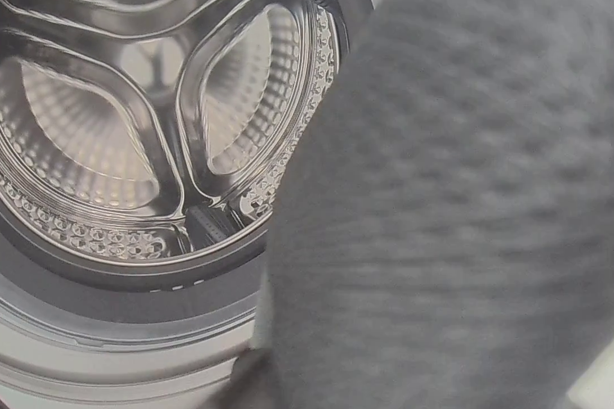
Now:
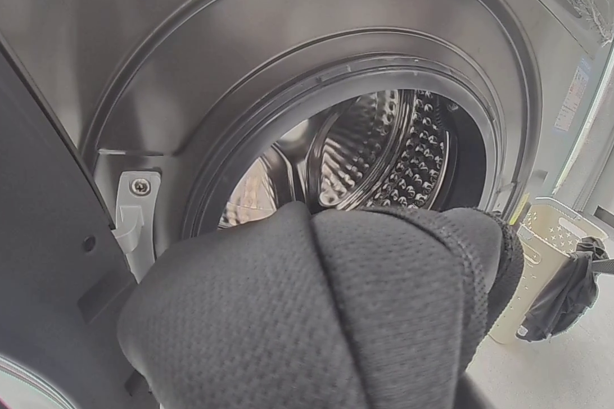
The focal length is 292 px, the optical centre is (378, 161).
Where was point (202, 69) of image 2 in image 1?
out of view
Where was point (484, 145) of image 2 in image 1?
out of view
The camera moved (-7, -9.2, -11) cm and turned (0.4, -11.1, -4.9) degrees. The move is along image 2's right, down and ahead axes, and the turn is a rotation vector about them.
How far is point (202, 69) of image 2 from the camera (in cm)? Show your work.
Same point in image 1: out of view, so can't triangulate
Depth ≈ 13.1 cm
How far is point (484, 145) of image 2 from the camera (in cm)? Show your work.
Same point in image 1: out of view, so can't triangulate
Depth ≈ 28.3 cm
